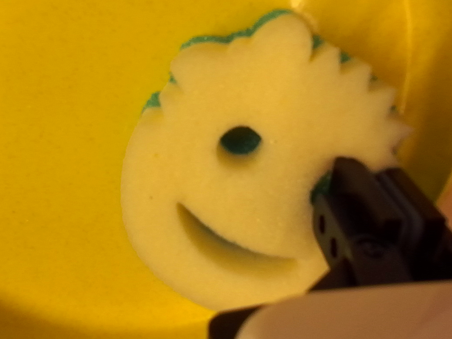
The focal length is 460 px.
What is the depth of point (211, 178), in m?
0.153
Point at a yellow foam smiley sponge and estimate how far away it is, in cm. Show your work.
Pixel: (275, 104)
Edge pixels: (169, 285), (329, 44)
Size in pixels = sqrt((329 - 169)^2 + (285 - 44)^2) = 289 px
Actual size ≈ 9.7 cm
Depth = focal length * actual size / size in pixels = 460 * 9.7 / 289 = 15.4 cm
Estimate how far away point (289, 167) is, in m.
0.149
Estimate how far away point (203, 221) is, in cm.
15.8
